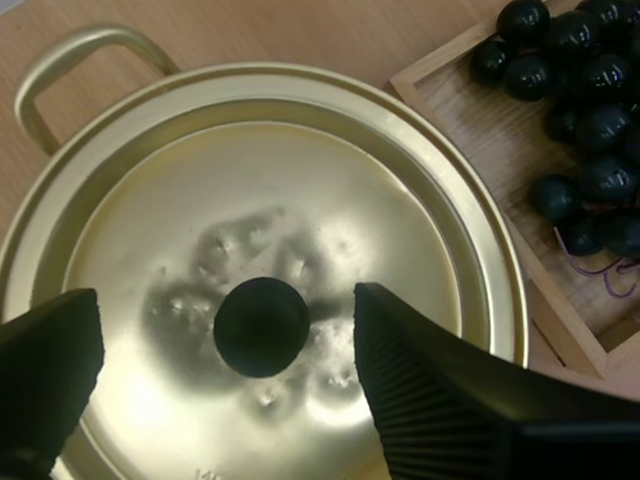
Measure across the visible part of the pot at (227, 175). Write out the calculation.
Actual size ≈ 16.7 cm
Opposite edges: (1, 252), (515, 252)
Size in pixels = 515 − 1 = 514 px
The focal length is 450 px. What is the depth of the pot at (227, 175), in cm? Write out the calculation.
Distance = focal length × actual size ÷ size in pixels = 450 × 16.7 ÷ 514 = 14.6 cm
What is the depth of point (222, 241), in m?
0.149
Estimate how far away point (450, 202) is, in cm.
15.1
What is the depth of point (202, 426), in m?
0.139
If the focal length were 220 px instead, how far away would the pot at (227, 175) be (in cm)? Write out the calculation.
Distance = focal length × actual size ÷ size in pixels = 220 × 16.7 ÷ 514 = 7.1 cm
